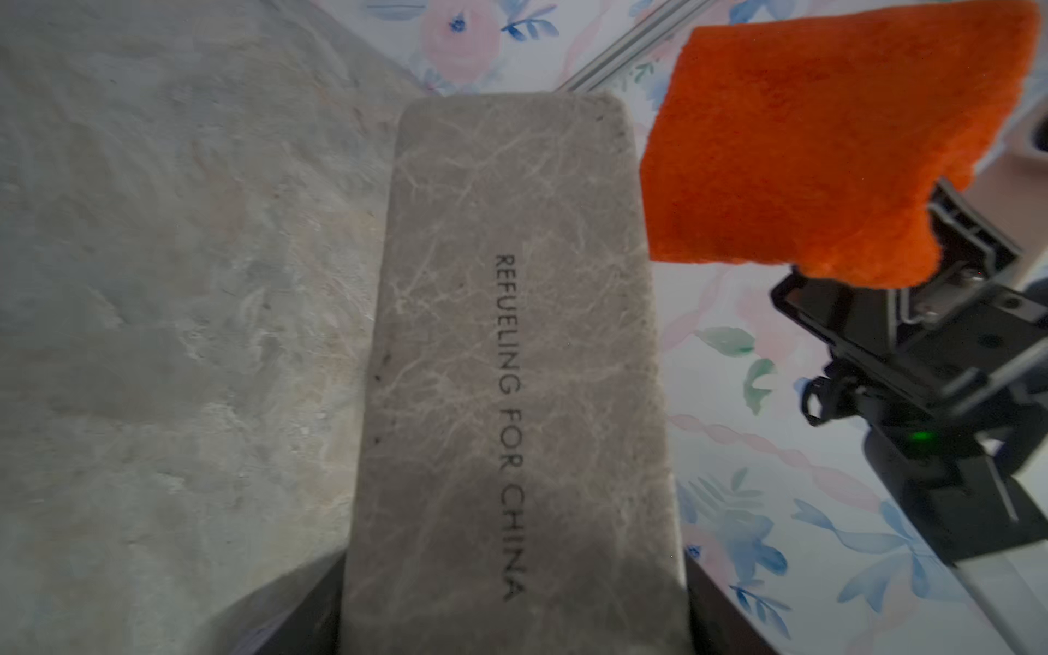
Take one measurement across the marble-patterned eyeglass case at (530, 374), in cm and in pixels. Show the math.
Real size: about 6.2 cm
Edge pixels: (368, 374), (656, 374)
Size in the image = 656 - 368 = 288 px
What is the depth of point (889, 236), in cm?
14.0
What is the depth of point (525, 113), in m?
0.10
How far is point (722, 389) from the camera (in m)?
0.63
